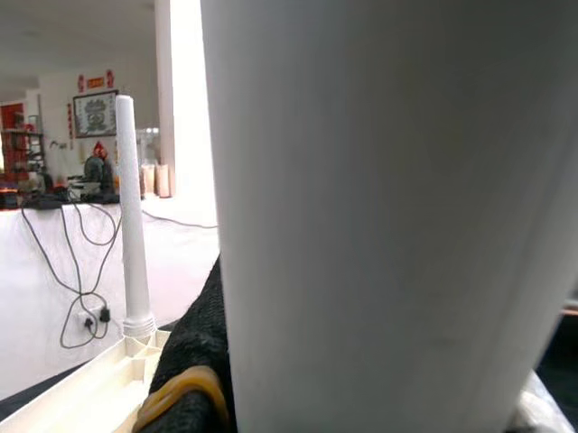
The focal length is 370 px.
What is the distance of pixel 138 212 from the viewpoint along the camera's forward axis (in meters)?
0.570

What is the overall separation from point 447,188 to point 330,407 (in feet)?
0.138

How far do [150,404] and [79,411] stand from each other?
48.2 centimetres

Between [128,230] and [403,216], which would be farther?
[128,230]

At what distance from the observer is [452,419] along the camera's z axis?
0.199ft

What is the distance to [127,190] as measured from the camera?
1.808ft

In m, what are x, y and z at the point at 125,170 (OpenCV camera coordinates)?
(-0.243, -0.060, 0.542)

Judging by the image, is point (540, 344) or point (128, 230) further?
point (128, 230)

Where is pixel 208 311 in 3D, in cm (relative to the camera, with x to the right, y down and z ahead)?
(-1.7, 2.2, 7.7)

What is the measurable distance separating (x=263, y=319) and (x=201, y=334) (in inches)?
0.76

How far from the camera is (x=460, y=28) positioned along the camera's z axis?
0.151 ft

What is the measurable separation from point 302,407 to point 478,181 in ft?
0.156

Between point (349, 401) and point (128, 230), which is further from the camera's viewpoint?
point (128, 230)

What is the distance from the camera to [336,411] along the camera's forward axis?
6.3cm

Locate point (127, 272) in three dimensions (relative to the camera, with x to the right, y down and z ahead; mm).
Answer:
(-250, 98, 567)

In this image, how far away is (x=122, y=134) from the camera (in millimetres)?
534

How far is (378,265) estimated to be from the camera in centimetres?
5.2

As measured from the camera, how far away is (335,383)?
2.39 inches

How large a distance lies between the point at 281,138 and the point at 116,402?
1.736 ft

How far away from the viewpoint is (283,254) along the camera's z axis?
0.181 feet

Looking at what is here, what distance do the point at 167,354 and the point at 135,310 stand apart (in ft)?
1.865
